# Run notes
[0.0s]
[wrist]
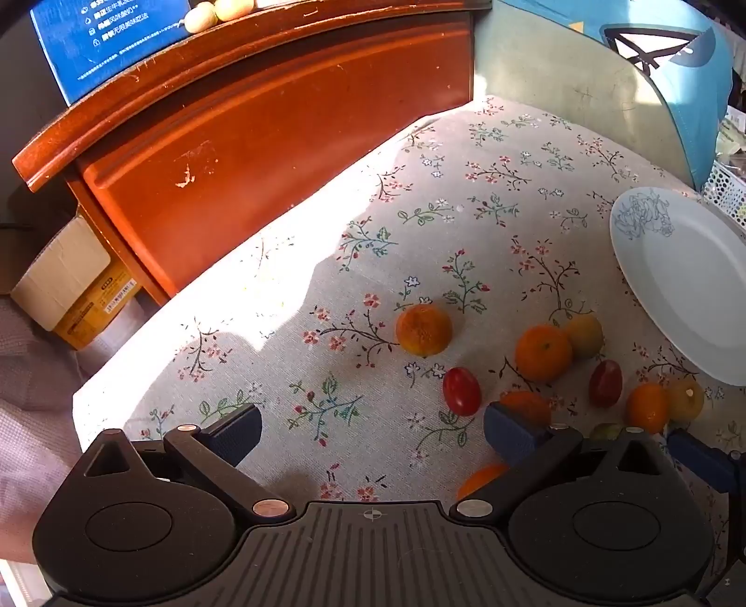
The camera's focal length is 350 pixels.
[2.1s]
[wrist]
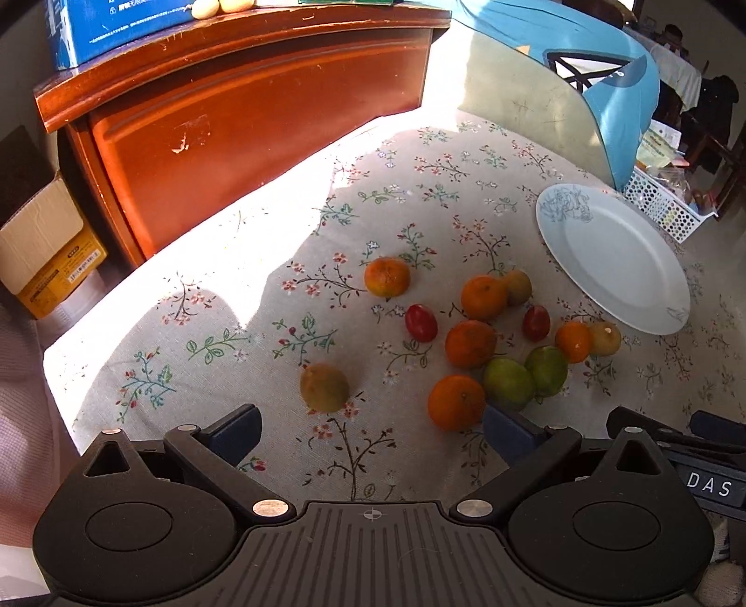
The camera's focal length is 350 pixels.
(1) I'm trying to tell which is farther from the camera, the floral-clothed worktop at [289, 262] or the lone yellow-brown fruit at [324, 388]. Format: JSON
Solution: {"value": "floral-clothed worktop"}
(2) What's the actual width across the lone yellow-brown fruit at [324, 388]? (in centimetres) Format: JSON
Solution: {"value_cm": 2.9}
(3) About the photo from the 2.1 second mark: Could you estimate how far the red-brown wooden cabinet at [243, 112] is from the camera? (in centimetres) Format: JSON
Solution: {"value_cm": 25.1}
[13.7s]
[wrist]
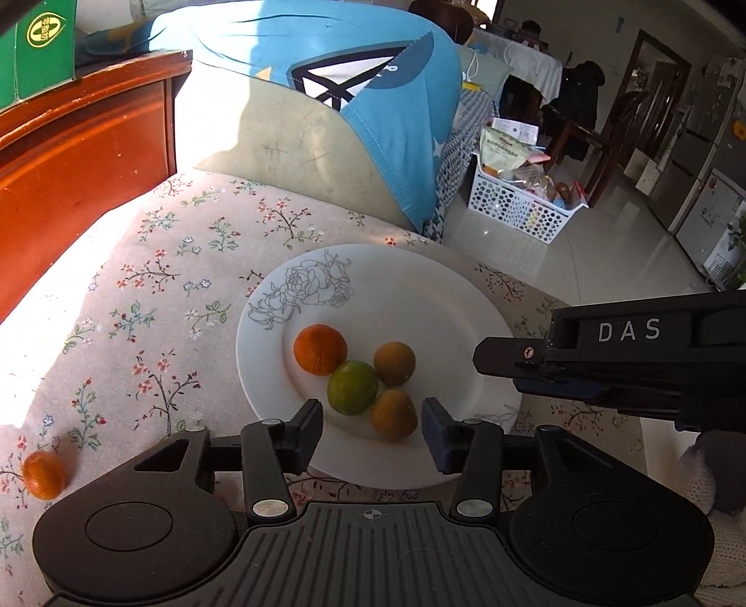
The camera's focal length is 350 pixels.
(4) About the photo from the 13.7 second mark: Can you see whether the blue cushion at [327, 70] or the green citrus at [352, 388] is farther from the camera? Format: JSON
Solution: {"value": "blue cushion"}
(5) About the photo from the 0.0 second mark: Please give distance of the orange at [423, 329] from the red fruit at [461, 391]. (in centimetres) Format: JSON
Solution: {"value_cm": 3.8}
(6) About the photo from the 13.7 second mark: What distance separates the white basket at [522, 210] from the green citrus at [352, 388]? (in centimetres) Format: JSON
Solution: {"value_cm": 113.9}
